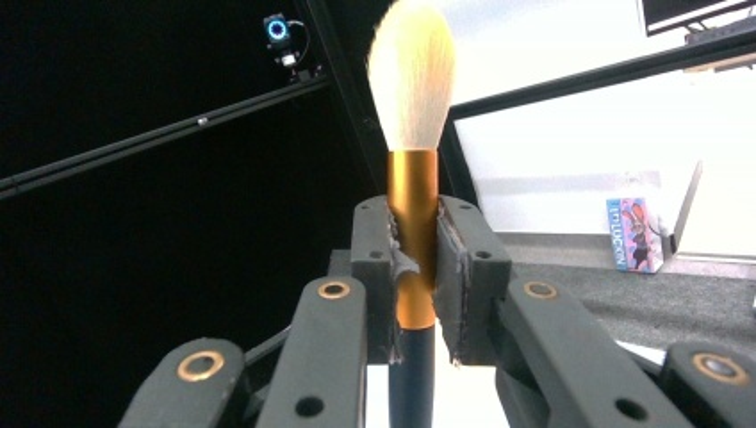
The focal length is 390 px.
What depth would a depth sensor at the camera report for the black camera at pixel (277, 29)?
128.6 centimeters
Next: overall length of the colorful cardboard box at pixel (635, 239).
28.4 centimeters
